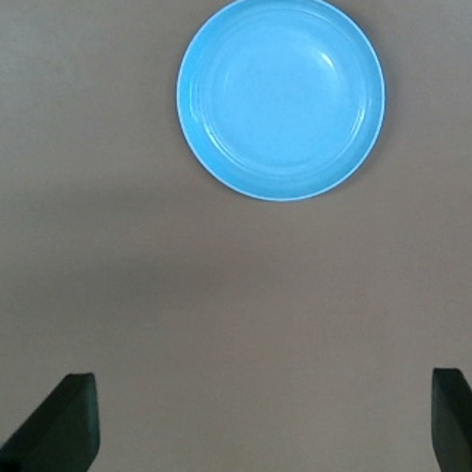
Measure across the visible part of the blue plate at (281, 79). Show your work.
Actual size: about 19.7 cm
Edge pixels: (177, 96), (383, 96)
Size in pixels = 383 - 177 = 206 px
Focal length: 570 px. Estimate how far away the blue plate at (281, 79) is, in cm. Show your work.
Distance = focal length * actual size / size in pixels = 570 * 19.7 / 206 = 54.5 cm
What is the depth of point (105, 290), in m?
0.595
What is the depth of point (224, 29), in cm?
53.7
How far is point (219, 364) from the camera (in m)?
0.606
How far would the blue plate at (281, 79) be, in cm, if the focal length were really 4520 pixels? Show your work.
Distance = focal length * actual size / size in pixels = 4520 * 19.7 / 206 = 432.3 cm
